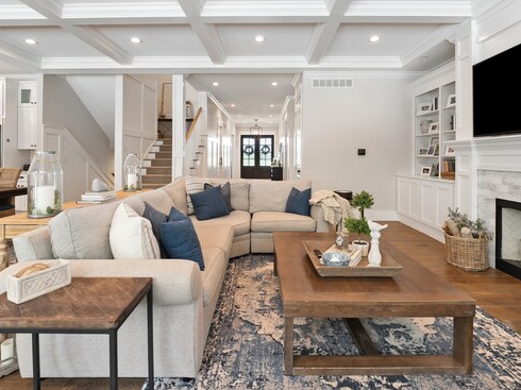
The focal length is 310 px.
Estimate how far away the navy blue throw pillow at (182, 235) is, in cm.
189.6
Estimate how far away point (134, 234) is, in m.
1.68
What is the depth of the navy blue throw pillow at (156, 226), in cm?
202.0
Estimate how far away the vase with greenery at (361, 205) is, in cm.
250.2
